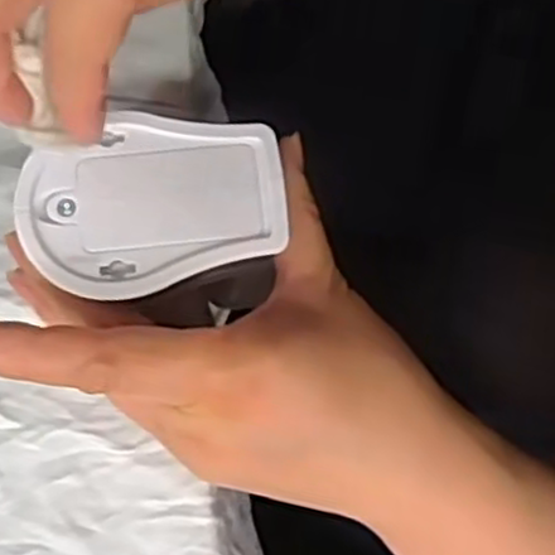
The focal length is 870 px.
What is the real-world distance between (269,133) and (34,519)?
0.533 ft

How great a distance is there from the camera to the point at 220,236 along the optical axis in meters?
0.294

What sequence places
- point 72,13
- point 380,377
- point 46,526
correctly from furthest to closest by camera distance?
point 46,526
point 380,377
point 72,13

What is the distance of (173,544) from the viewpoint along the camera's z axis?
1.078 feet

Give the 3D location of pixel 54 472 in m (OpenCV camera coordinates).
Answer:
(-0.082, 0.069, 0.330)

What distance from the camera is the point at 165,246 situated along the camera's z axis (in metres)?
0.291

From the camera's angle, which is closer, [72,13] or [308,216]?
[72,13]

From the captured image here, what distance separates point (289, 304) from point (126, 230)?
0.193 feet

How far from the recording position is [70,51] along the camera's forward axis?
23.4 centimetres

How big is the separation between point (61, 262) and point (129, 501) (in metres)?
0.097

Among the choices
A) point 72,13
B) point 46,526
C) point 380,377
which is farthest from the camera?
point 46,526

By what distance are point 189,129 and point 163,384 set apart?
3.33 inches

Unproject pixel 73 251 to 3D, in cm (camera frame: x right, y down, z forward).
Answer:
(-6.7, -0.9, 28.5)

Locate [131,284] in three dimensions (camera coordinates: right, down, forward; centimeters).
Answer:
(-4.8, 0.2, 28.7)

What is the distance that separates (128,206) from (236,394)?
0.071 metres

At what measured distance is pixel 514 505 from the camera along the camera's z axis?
0.969ft

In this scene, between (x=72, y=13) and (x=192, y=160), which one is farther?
(x=192, y=160)

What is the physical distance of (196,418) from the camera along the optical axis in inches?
10.87

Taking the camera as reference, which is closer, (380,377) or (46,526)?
(380,377)

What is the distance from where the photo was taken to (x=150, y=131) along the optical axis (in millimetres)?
291

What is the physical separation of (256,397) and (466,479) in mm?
71

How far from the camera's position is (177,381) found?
27.0 centimetres

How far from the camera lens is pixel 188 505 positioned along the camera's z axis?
32.9 cm
